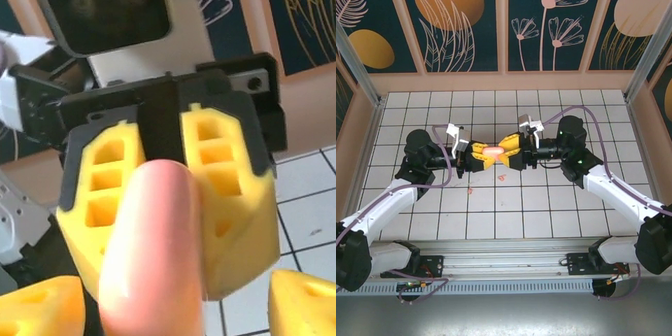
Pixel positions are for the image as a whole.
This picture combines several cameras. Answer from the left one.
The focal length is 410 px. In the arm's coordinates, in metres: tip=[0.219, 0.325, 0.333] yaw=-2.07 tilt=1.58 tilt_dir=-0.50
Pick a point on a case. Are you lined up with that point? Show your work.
Case: at (149, 274)
Spot straight below the gripper: (173, 294)
Gap right in the picture ≈ 0.000 m
Gap up in the picture ≈ -0.008 m, after correcting for the viewing angle (in raw pixels, the point is above the landing spot)
Picture right, in the arm's axes = (cos(yaw), sin(yaw)) = (cos(-2.07), sin(-2.07)) = (-0.479, -0.878)
Picture up, in the arm's axes = (-sin(yaw), cos(yaw)) = (0.878, -0.479)
Move = gap right * picture right + gap up * picture up = 0.000 * (-0.479, -0.878) + (-0.008) * (0.878, -0.479) = (-0.007, 0.004) m
Goal = tip + move = (0.219, 0.325) + (-0.007, 0.004) = (0.212, 0.329) m
Distance to move = sqrt((-0.007)^2 + 0.004^2) = 0.008 m
Lined up (within 0.02 m)? 0.008 < 0.02, so yes
